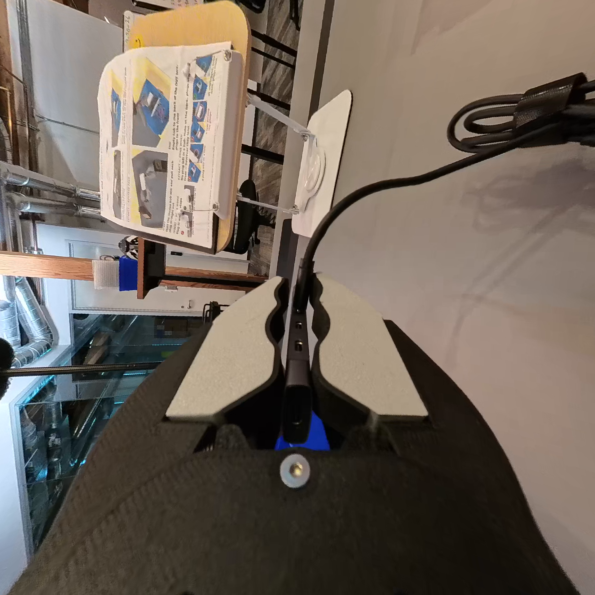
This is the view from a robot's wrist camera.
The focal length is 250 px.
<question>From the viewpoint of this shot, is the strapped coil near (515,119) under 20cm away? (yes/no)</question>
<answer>yes</answer>
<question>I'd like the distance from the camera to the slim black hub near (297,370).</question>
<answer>7.8cm</answer>
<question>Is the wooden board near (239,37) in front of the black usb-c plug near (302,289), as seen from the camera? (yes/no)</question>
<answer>no</answer>
